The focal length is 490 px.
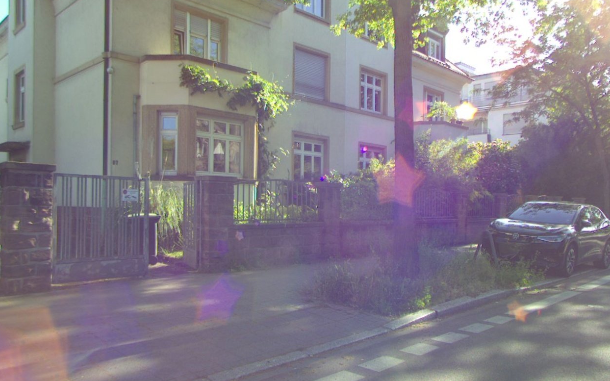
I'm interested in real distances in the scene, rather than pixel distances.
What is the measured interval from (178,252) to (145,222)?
264 centimetres

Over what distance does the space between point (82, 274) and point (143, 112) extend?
671cm

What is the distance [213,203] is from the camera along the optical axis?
9.17 metres

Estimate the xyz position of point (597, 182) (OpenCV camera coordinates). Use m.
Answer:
(16.50, -0.41, 28.76)

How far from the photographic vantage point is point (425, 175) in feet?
48.2

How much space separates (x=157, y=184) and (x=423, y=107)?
1574cm

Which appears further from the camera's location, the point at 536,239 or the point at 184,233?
the point at 536,239

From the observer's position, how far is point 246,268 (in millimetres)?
9435

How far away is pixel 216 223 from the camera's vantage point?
9.22 m

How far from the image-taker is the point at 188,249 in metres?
9.87

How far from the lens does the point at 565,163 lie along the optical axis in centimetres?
2686

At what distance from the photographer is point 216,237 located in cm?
921

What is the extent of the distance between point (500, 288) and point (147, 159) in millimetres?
9187

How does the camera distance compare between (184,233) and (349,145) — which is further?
(349,145)

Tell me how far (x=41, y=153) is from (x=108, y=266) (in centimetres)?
966

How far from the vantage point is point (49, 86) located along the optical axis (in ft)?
51.5

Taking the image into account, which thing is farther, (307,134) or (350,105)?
(350,105)

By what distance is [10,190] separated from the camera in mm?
6617

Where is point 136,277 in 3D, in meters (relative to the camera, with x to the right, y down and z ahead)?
(-2.88, 1.43, 8.11)

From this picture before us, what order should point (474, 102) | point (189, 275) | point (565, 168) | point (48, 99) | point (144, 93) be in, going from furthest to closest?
1. point (474, 102)
2. point (565, 168)
3. point (48, 99)
4. point (144, 93)
5. point (189, 275)

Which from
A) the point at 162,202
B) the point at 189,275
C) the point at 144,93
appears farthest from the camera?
the point at 144,93

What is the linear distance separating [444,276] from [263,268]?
3.39m

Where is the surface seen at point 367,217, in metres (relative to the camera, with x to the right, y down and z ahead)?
(1.63, 0.70, 12.96)
